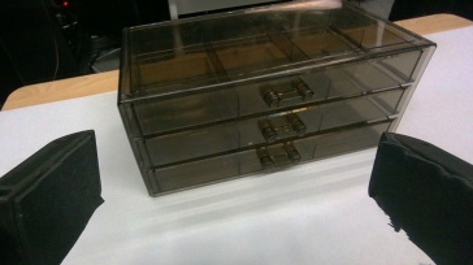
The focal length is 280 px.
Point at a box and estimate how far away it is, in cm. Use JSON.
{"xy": [265, 88], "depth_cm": 20.2}
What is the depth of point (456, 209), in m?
0.062
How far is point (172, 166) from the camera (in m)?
0.230
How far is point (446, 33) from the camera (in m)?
0.434
